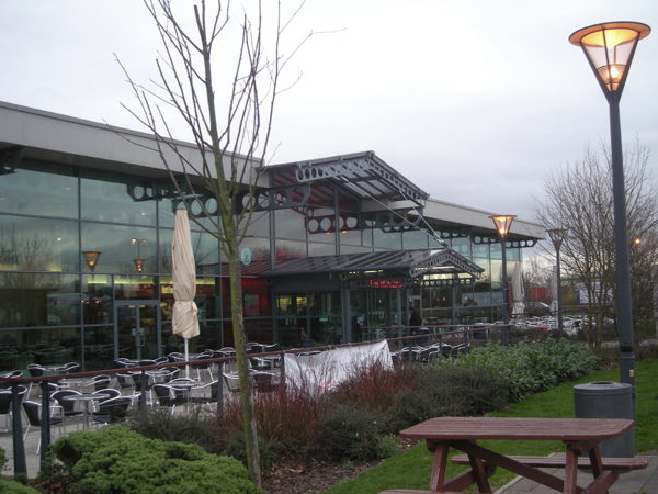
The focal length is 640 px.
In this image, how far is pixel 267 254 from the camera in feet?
72.3

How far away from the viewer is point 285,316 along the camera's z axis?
22.1 m

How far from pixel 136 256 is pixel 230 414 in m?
11.4

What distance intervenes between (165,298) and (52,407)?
385 inches

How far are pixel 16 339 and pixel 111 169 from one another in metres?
5.11

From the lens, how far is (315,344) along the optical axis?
2073 cm

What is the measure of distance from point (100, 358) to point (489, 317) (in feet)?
74.0

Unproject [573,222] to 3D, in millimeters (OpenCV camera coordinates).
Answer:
(6900, -698, 18141)

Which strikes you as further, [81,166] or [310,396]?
[81,166]

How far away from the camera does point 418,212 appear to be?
24.7m

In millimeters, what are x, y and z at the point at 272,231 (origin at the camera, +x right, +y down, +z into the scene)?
(-1956, -551, 22219)

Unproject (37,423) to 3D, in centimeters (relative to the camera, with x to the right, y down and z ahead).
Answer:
(-384, 232, 845)

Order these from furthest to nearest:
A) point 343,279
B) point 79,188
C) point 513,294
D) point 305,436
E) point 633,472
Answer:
point 513,294 → point 343,279 → point 79,188 → point 305,436 → point 633,472

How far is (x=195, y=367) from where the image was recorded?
1139 centimetres

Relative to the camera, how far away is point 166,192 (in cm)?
1877

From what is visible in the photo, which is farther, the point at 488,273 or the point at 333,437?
the point at 488,273

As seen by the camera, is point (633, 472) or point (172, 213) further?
point (172, 213)

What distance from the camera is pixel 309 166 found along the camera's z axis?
778 inches

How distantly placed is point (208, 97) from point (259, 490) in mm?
2956

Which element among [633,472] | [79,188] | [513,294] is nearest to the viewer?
[633,472]

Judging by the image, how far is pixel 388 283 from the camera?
67.3 feet

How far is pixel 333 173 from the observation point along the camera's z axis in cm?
1988

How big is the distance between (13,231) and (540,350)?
40.4 feet
